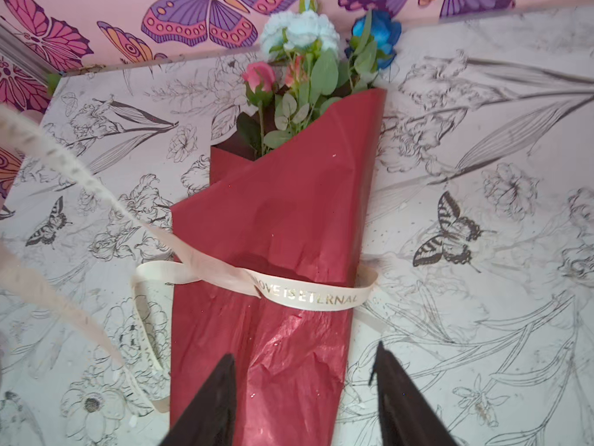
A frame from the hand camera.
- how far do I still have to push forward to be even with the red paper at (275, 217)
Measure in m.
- 0.233 m
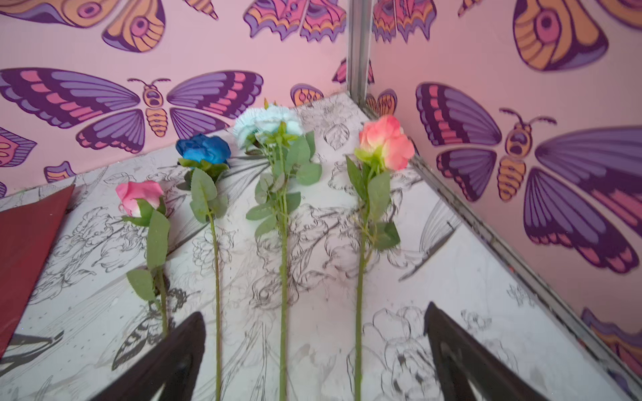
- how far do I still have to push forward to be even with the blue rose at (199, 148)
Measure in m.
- 0.253 m
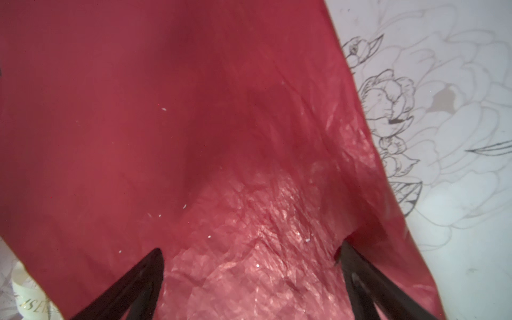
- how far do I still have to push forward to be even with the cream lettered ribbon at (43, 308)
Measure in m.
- 0.050 m
